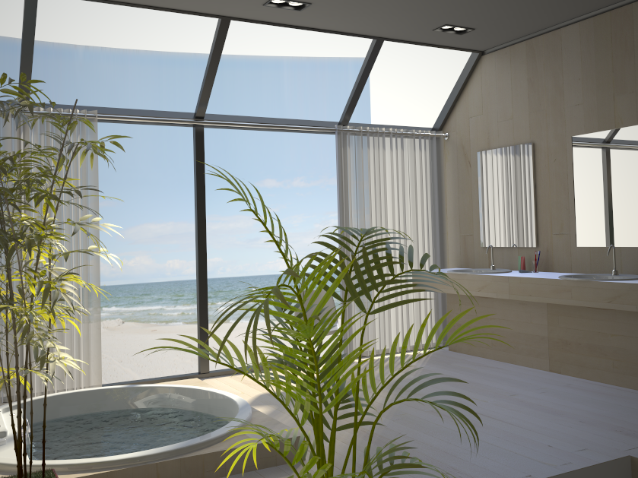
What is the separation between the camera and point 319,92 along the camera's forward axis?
1653cm

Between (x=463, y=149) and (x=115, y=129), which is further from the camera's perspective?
(x=115, y=129)

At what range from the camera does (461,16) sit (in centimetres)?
506

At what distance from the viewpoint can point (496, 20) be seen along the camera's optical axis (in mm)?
5199

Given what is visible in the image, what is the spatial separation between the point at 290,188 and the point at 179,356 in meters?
4.79

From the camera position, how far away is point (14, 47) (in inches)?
556

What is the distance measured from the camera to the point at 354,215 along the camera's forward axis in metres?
6.05

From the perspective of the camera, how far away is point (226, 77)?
16.0 m

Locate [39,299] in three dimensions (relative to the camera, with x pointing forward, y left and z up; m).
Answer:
(4.74, 1.98, -0.43)

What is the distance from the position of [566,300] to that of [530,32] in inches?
89.7

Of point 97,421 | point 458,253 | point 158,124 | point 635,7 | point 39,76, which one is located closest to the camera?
point 97,421

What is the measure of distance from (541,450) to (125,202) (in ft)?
43.0

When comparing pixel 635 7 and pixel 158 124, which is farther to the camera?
pixel 158 124

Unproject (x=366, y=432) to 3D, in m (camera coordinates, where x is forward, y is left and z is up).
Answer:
(3.90, -0.27, -1.10)

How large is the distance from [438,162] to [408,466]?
521 cm

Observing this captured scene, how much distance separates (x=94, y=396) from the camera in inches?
174

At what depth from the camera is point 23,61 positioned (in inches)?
179

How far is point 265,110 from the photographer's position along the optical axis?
1626 centimetres

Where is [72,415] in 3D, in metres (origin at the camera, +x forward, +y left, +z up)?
(4.32, 1.58, -1.13)

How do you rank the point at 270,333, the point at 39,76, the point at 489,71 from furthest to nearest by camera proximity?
the point at 39,76 > the point at 489,71 > the point at 270,333

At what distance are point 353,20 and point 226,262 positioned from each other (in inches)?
450

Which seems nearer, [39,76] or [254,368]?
[254,368]

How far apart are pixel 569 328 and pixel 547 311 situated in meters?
0.24
